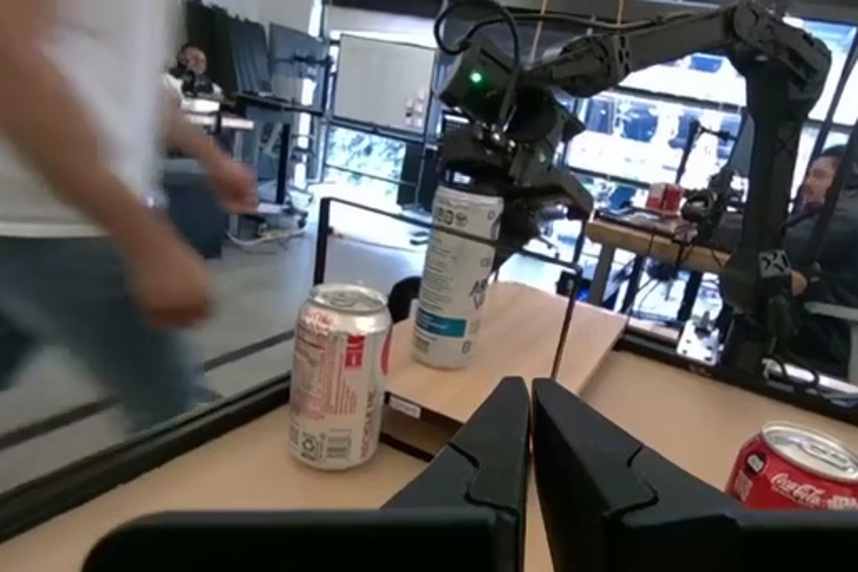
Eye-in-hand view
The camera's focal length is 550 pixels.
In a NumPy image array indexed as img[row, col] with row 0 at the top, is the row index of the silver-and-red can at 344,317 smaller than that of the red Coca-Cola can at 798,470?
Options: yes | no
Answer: yes
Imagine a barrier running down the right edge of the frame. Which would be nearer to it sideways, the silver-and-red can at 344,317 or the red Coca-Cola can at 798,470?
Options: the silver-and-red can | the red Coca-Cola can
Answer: the red Coca-Cola can
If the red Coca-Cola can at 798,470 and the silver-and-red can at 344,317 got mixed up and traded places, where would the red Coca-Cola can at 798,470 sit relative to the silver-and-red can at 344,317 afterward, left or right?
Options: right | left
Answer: left
